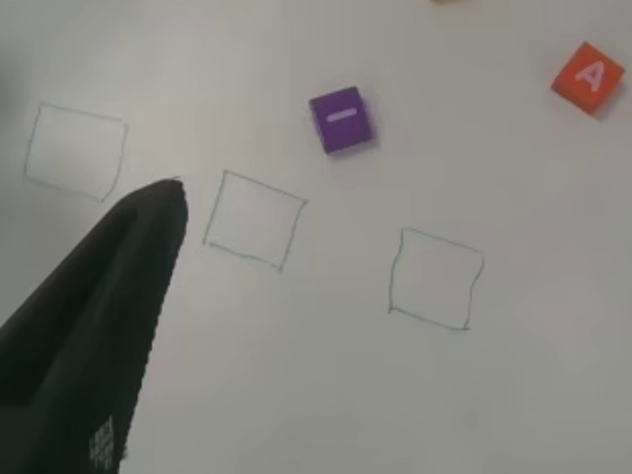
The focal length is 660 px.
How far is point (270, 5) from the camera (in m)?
0.409
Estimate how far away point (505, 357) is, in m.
0.372
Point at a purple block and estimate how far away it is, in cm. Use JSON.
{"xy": [337, 108], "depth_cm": 38.0}
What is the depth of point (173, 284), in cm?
38.0
